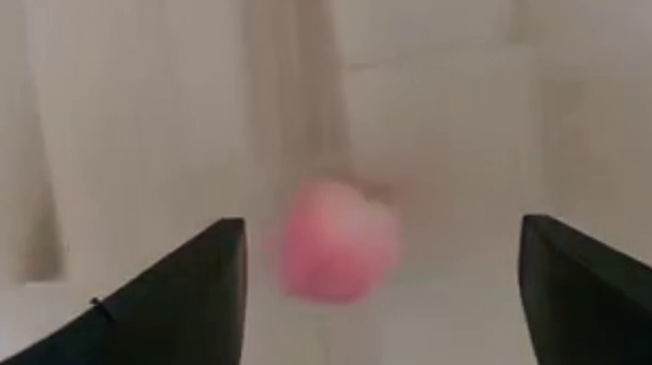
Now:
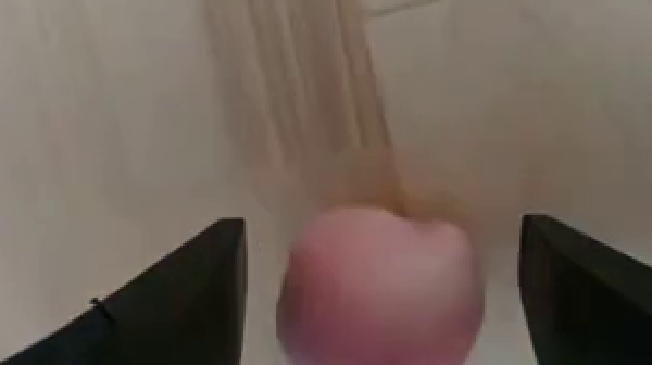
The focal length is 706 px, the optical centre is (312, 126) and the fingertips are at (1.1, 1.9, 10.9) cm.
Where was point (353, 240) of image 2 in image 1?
[325, 202]
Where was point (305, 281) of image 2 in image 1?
[293, 226]
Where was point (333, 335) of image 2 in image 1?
[307, 259]
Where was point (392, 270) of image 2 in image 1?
[349, 222]
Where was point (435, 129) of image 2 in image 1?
[380, 141]
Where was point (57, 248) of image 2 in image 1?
[133, 201]
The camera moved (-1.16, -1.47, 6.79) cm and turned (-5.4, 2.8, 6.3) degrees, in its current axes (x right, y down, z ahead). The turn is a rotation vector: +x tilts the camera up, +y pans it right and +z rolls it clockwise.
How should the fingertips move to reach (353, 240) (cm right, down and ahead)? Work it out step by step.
Same point in image 1: (325, 202)
Lens distortion: small
Corrected for the turn = (325, 202) rotated by (5.4, -2.8, -6.3) degrees = (295, 135)
Disparity in y = 135 - 240 = -105 px
Pixels from centre = 135 - 126 = 9 px
Depth = (focal length * move down - pixels from centre * move ahead) / disparity = (706 * (-1.47) - 9 * 6.79) / (-105) = (-1037.82 - 61.11) / (-105) = -1098.93 / (-105) = 10.5 cm
Right of the camera = (x - centre x) * depth / focal length = (353 - 312) * 10.5 / 706 = 0.6 cm
Down from the camera = (y - centre y) * depth / focal length = (240 - 126) * 10.5 / 706 = 1.7 cm
Offset = (right, down, depth) - fingertips = (0.6, 1.7, 10.5) - (1.1, 1.9, 10.9) = (-0.5, -0.2, -0.4) cm
Between the fingers? yes
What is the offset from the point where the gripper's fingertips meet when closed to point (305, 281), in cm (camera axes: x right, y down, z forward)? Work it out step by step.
Same point in image 1: (293, 226)
Lens distortion: small
Corrected for the turn = (293, 226) rotated by (5.4, -2.8, -6.3) degrees = (266, 162)
Disparity in y = 162 - 281 = -119 px
Pixels from centre = 162 - 126 = 36 px
Depth = (focal length * move down - pixels from centre * move ahead) / disparity = (706 * (-1.47) - 36 * 6.79) / (-119) = (-1037.82 - 244.44) / (-119) = -1282.26 / (-119) = 10.8 cm
Right of the camera = (x - centre x) * depth / focal length = (305 - 312) * 10.8 / 706 = -0.1 cm
Down from the camera = (y - centre y) * depth / focal length = (281 - 126) * 10.8 / 706 = 2.4 cm
Offset = (right, down, depth) - fingertips = (-0.1, 2.4, 10.8) - (1.1, 1.9, 10.9) = (-1.2, 0.5, -0.1) cm
Between the fingers? yes
